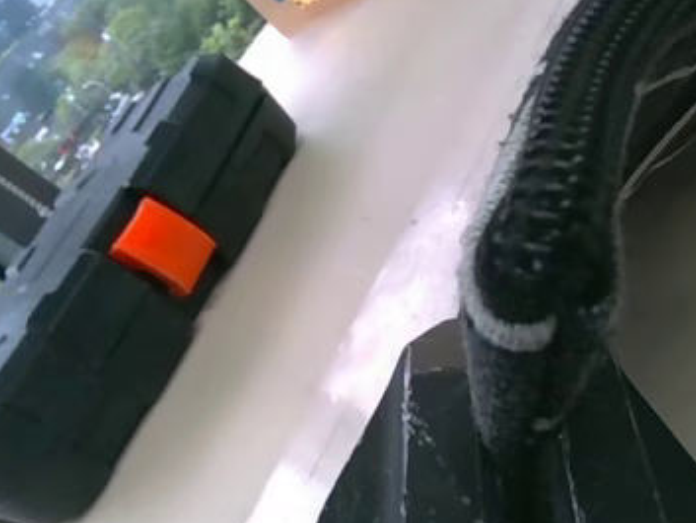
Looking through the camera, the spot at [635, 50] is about 6 cm away.
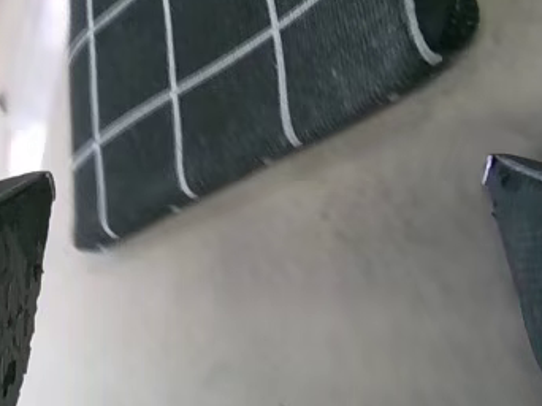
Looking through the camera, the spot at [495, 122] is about 10 cm away.
